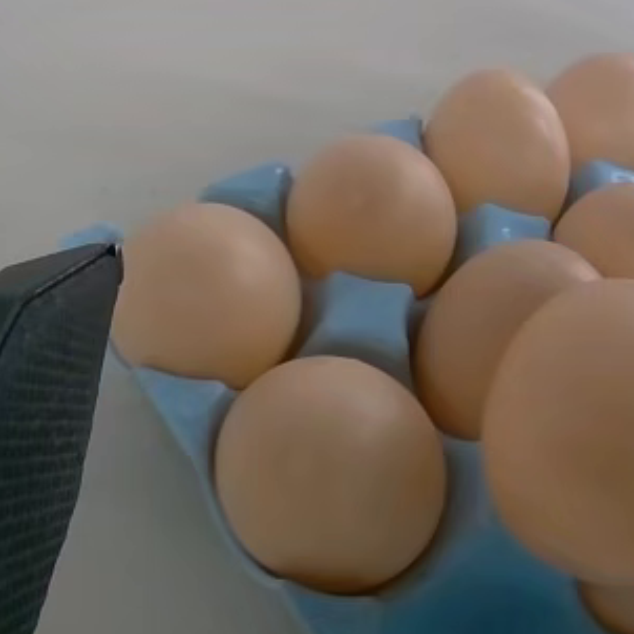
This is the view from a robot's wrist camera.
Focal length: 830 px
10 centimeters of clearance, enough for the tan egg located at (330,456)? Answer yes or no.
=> yes
